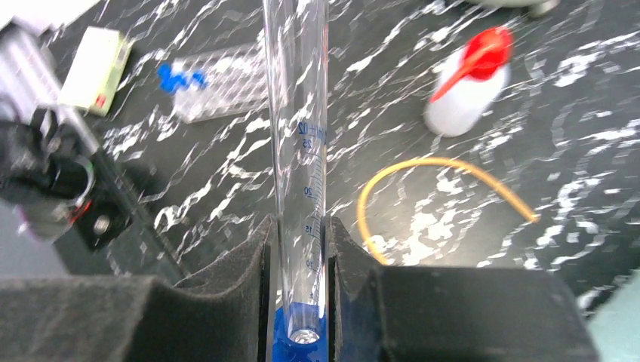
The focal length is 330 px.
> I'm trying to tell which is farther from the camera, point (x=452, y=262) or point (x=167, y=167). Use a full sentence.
Ranking point (x=452, y=262) and point (x=167, y=167) by depth, the farther comes out as point (x=167, y=167).
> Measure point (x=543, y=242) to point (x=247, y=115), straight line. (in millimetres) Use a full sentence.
Point (x=543, y=242) and point (x=247, y=115) are 387 mm apart.
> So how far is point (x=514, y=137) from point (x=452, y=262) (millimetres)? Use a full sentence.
The distance from point (x=514, y=137) to point (x=452, y=262) is 165 mm.
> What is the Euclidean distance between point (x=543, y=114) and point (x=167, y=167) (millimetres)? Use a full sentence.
Point (x=543, y=114) and point (x=167, y=167) are 481 mm apart.
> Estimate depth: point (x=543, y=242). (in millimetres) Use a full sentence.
Point (x=543, y=242) appears at a camera distance of 356 mm.
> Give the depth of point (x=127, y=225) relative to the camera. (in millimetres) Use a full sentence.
The camera's distance to point (x=127, y=225) comes out to 435 mm.
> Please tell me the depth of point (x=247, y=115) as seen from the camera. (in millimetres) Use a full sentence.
From the lens, point (x=247, y=115) is about 442 mm away.
